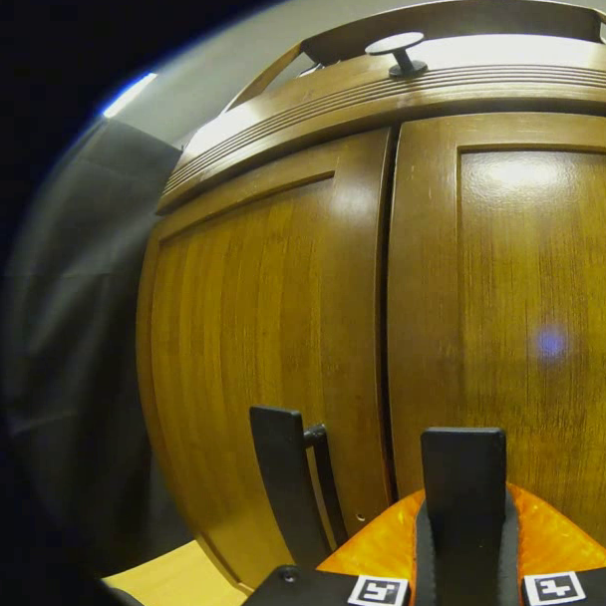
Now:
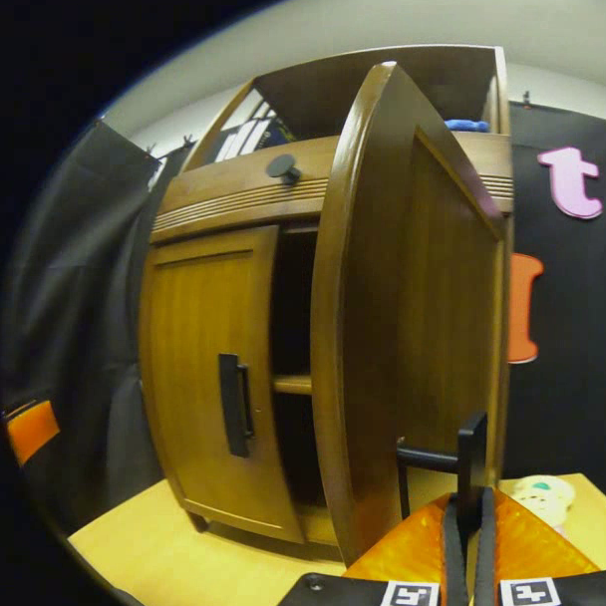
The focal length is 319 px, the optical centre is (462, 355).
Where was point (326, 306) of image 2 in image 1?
moved
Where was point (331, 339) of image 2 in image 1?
moved
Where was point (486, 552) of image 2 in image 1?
on the gripper
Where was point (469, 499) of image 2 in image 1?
on the gripper
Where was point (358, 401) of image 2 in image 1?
moved
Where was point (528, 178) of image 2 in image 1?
out of view
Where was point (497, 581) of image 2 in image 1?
on the gripper
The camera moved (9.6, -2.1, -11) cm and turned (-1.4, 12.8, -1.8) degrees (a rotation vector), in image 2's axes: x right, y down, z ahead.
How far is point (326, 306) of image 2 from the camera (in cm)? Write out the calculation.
In image 1: it moved, so can't triangulate
Depth by eye ≈ 10.9 cm
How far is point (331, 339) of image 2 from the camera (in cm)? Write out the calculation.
In image 1: it moved, so can't triangulate
Depth by eye ≈ 11.0 cm
